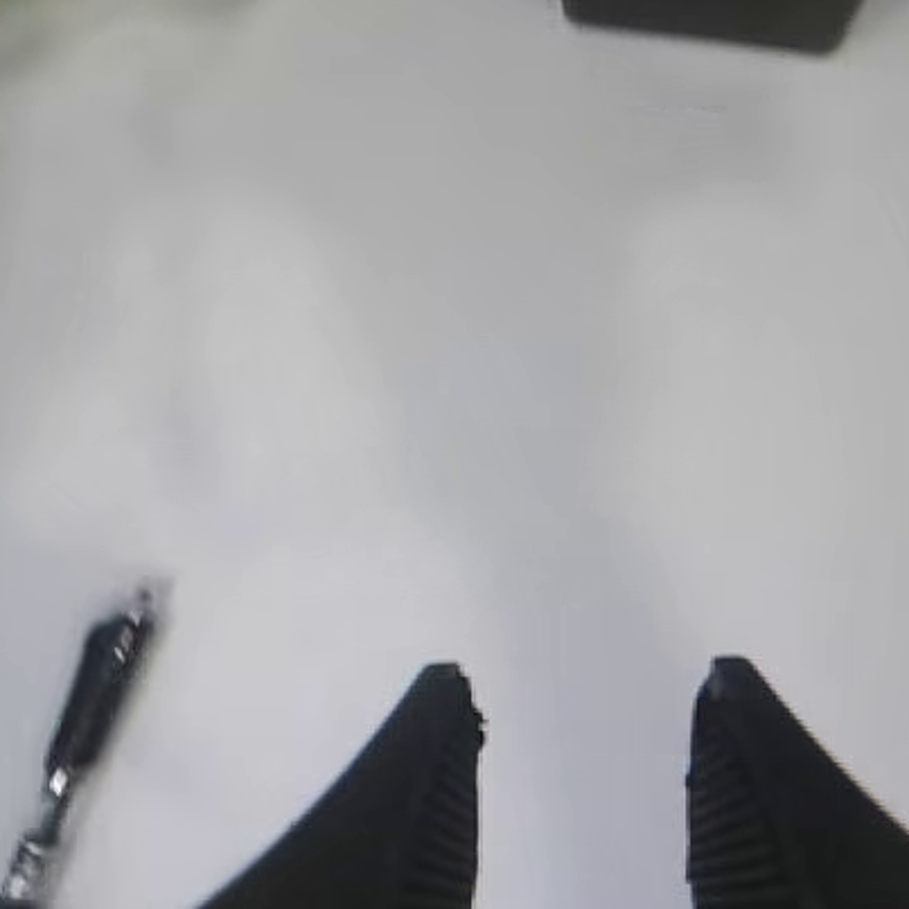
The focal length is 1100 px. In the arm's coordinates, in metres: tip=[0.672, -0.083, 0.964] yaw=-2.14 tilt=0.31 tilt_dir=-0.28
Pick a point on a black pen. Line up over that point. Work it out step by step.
Black pen: at (118, 639)
Going straight down, the gripper lands at: (623, 472)
Error right in the picture: about -0.134 m
Error up in the picture: about -0.044 m
Picture right, in the arm's axes = (cos(yaw), sin(yaw)) = (cos(-2.14), sin(-2.14)) = (-0.539, -0.842)
Picture up, in the arm's axes = (-sin(yaw), cos(yaw)) = (0.842, -0.539)
Move = error right * picture right + error up * picture up = -0.134 * (-0.539, -0.842) + (-0.044) * (0.842, -0.539) = (0.035, 0.137) m
Goal = tip + move = (0.672, -0.083) + (0.035, 0.137) = (0.707, 0.054) m
Length of the move = sqrt(0.035^2 + 0.137^2) = 0.141 m
Already lined up (within 0.02 m)? 0.141 >= 0.02, so no
